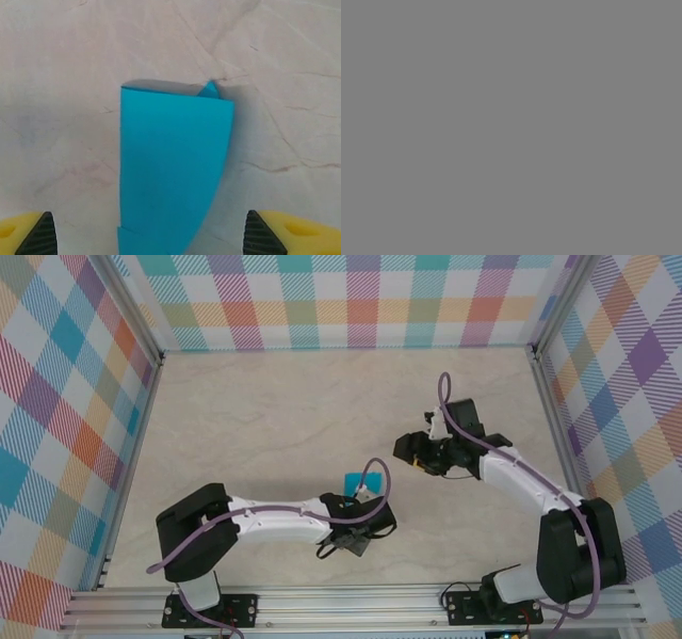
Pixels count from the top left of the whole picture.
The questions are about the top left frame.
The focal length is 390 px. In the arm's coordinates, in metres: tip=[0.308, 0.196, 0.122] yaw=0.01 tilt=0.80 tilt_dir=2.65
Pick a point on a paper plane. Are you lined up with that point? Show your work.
Paper plane: pixel (172, 153)
Spot straight below the gripper: (316, 140)
Error right in the image ≈ -0.081 m
Error up in the image ≈ -0.021 m
Image right, in the arm's axes = (cos(yaw), sin(yaw)) = (cos(0.01), sin(0.01)) = (1.000, 0.010)
Image up, in the arm's axes = (-sin(yaw), cos(yaw)) = (-0.010, 1.000)
Move = error right · image right + error up · image up = -0.081 · (1.000, 0.010) + (-0.021) · (-0.010, 1.000) = (-0.081, -0.022) m
Goal = tip + move = (0.308, 0.196) + (-0.081, -0.022) = (0.227, 0.174) m
Length of the move = √((-0.081)² + (-0.022)²) = 0.084 m
Lined up (within 0.02 m)? 0.084 ≥ 0.02, so no
